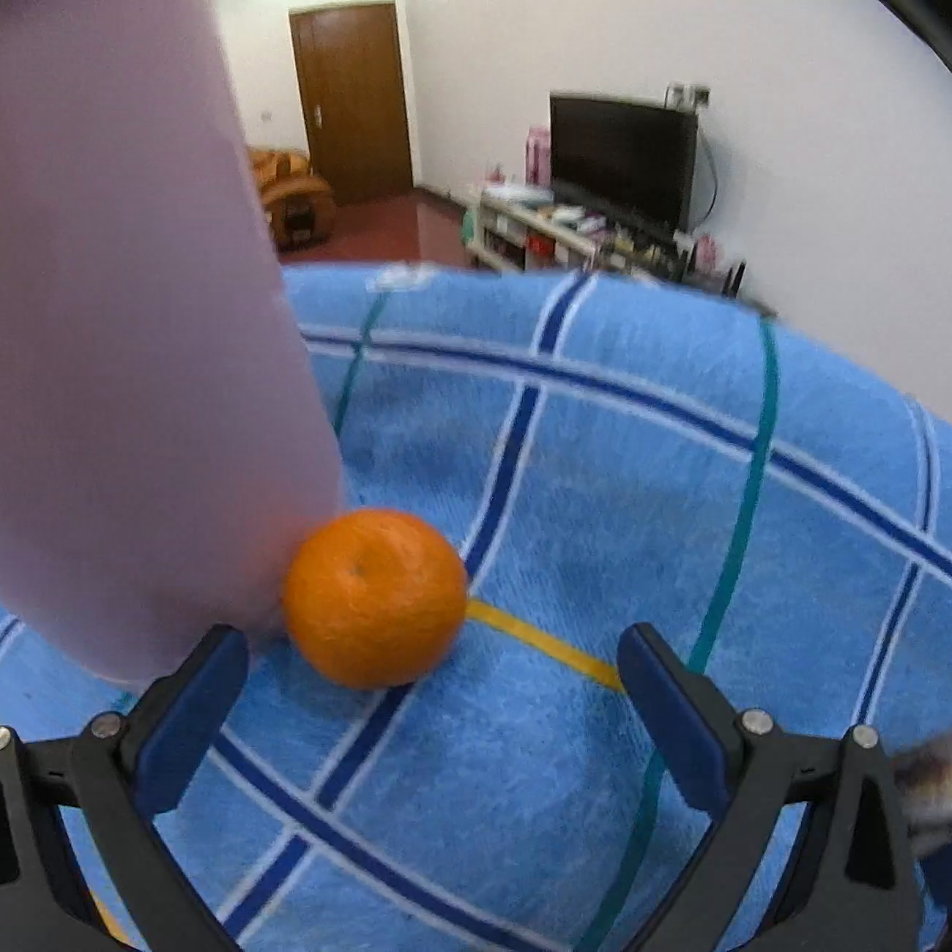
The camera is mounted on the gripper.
If you're looking at the tall lilac jug at pixel column 79, row 366 in the image and want to look at the orange at pixel column 376, row 597 next, which way do you shift your gaze, left or right?
=> Right.
In a depth map where nearer surfaces are rendered brighter, which of the orange at pixel column 376, row 597 or the tall lilac jug at pixel column 79, row 366 would appear darker?
=> The orange.
Does the blue plaid cloth at pixel column 665, row 476 appear somewhere other than right of the photo's centre?
=> No.
Is the claim 'the tall lilac jug at pixel column 79, row 366 is nearer the camera than the orange at pixel column 376, row 597' false?
=> No.
To grab the orange at pixel column 376, row 597 from the side while staying clear of the tall lilac jug at pixel column 79, row 366, approach from its left or right side, camera's view?
=> Right.
Which way, right or left, should the robot turn its wrist to bring the blue plaid cloth at pixel column 665, row 476 to the middle of the picture?
=> Right.
